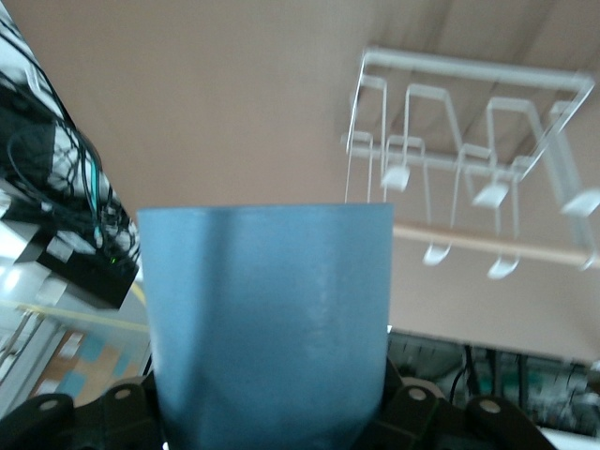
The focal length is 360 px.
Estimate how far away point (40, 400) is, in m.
0.102
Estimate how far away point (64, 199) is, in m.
0.665
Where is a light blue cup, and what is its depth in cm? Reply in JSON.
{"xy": [269, 295], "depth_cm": 8.5}
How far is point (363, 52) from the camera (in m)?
0.374
